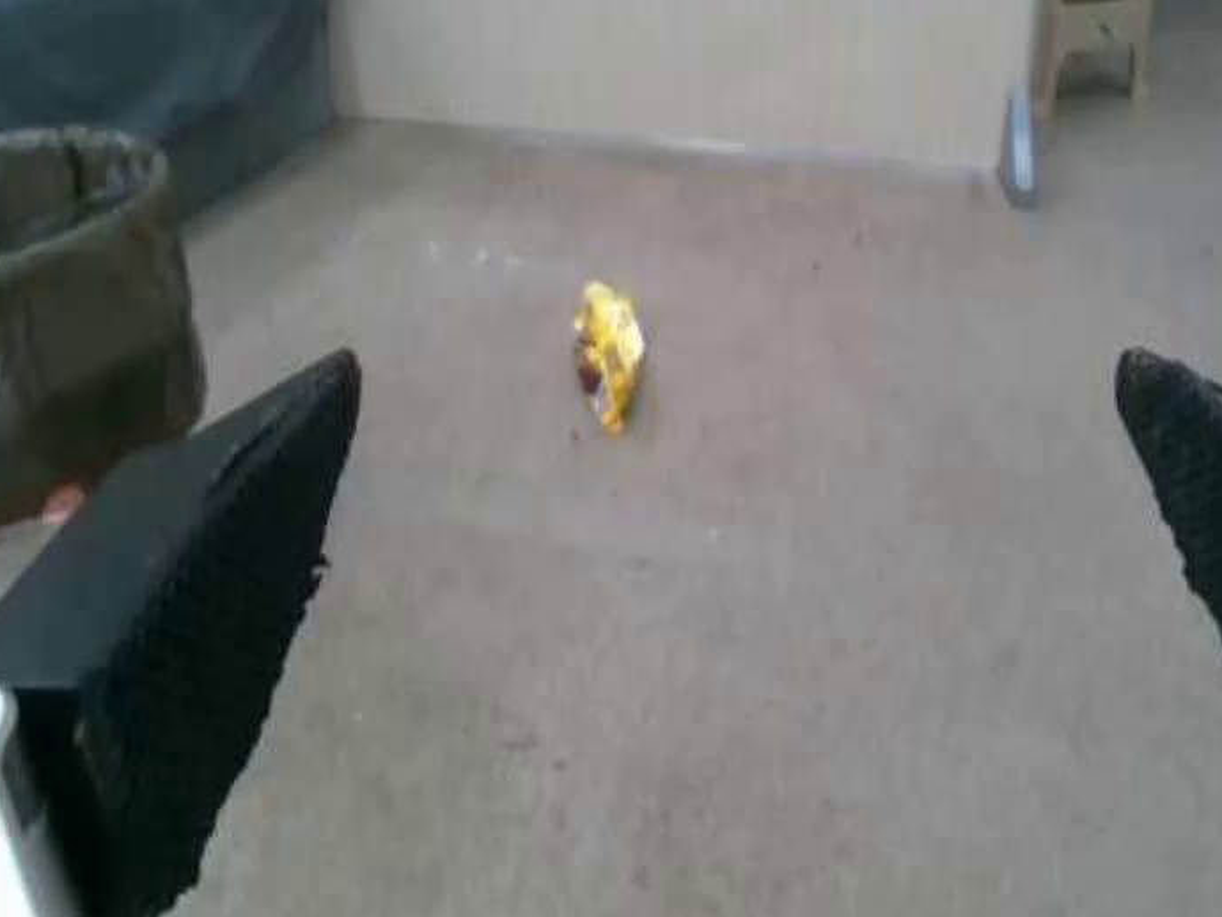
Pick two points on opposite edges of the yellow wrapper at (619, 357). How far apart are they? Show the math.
True span ≈ 7.8 cm
Edge pixels: (575, 357), (646, 357)
Span in pixels = 646 - 575 = 71 px
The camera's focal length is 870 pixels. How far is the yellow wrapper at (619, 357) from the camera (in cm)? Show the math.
Depth = focal length · true span / span in pixels = 870 · 7.8 / 71 = 95.6 cm
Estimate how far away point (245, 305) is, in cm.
109.9
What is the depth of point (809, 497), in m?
0.784
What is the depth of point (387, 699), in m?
0.609
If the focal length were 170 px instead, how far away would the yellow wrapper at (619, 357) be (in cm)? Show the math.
Depth = focal length · true span / span in pixels = 170 · 7.8 / 71 = 18.7 cm
